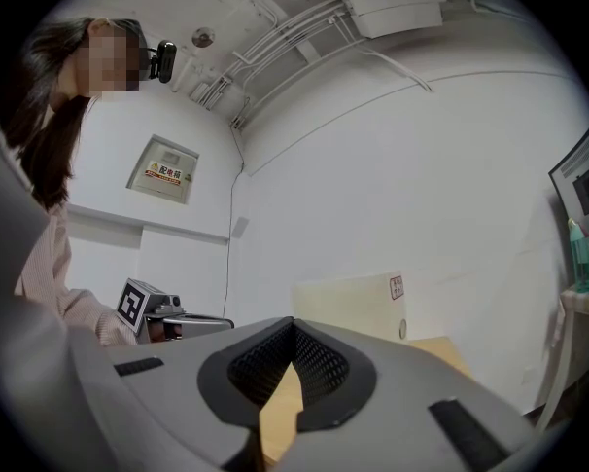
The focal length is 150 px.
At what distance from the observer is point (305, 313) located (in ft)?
0.926

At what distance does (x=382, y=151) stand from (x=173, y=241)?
4.507ft

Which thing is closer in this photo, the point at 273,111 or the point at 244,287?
the point at 244,287

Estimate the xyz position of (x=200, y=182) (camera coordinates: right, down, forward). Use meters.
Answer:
(-0.757, -0.441, 1.039)

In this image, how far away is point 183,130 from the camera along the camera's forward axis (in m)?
0.972

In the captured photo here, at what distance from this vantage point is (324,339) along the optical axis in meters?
0.076

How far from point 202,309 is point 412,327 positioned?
117.7 centimetres

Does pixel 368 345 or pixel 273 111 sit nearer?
pixel 368 345

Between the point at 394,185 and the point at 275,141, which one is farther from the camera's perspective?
the point at 275,141

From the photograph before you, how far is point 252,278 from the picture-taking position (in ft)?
3.406

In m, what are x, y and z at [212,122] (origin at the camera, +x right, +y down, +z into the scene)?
(-0.882, -1.250, 1.253)

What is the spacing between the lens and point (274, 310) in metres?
0.871

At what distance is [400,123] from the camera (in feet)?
2.025

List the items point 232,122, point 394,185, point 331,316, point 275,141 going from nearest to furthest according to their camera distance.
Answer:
point 331,316, point 394,185, point 275,141, point 232,122

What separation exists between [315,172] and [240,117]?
1.360 meters

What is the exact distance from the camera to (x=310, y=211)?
0.866 metres

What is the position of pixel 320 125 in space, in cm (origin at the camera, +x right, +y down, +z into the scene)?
(19.3, -82.5, 94.7)

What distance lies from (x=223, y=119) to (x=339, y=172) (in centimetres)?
160.7

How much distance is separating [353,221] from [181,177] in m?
1.253

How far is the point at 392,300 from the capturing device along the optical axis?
15.7cm

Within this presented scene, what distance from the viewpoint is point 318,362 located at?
0.234ft

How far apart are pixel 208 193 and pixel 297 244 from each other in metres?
0.847

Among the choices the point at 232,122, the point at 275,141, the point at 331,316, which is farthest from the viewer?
the point at 232,122
